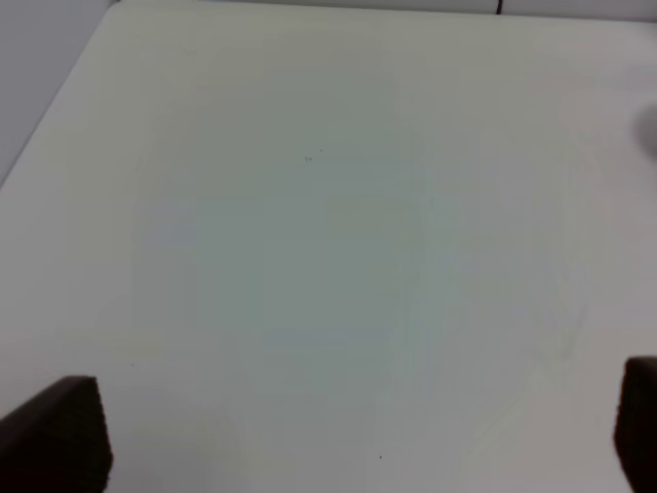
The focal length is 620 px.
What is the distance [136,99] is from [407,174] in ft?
0.774

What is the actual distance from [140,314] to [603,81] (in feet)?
1.370

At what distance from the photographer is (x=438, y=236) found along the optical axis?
41.8 centimetres

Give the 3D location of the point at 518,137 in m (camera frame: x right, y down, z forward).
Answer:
(0.148, -0.082, 0.484)

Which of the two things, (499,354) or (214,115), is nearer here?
(499,354)

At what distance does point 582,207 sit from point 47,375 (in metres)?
0.356

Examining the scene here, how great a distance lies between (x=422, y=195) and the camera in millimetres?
444

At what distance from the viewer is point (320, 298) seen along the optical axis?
0.386 metres

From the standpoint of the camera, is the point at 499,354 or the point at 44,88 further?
the point at 44,88

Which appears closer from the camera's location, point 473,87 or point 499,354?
point 499,354

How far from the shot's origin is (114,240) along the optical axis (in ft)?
1.373

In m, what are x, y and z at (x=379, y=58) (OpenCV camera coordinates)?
(0.046, -0.165, 0.559)

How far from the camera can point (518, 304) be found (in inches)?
15.01

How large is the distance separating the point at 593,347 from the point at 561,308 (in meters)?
0.030

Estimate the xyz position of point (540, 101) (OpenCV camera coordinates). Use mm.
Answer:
(174, -116, 514)

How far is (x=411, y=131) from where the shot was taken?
19.32 inches

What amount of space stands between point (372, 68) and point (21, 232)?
12.25 inches

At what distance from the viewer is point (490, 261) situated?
0.404 meters

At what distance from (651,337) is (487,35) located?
329 mm

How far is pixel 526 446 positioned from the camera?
1.060 feet

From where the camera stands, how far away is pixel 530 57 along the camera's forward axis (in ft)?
1.825
